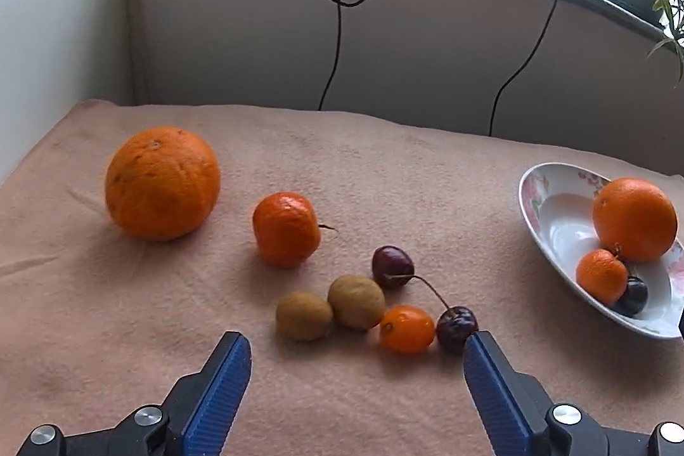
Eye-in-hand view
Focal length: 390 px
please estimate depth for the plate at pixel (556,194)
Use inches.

11.4 in

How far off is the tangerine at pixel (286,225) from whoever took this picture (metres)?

0.198 m

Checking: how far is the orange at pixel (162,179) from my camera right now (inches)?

7.3 in

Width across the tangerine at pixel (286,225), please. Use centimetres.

3.4 cm

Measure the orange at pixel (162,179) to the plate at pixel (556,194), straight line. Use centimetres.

28.5 cm

